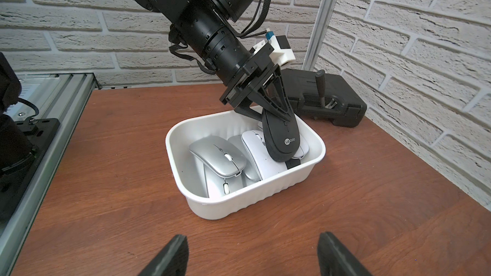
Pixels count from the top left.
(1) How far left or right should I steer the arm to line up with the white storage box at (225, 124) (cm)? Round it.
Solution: left by 6
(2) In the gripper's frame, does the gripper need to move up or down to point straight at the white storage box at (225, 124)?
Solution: down
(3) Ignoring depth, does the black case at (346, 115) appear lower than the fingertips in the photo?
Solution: Nope.
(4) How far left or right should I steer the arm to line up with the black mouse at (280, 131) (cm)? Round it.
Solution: right by 4
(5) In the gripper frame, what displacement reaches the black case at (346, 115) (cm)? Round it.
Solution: right by 23, down by 7, forward by 38
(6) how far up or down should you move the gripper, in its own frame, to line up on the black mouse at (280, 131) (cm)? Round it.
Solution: down by 3
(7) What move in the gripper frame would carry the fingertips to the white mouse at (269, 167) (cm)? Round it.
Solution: right by 2, down by 9, forward by 19
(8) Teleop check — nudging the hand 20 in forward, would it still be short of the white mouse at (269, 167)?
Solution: Nope.
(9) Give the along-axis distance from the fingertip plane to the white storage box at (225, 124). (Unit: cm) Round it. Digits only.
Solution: 26
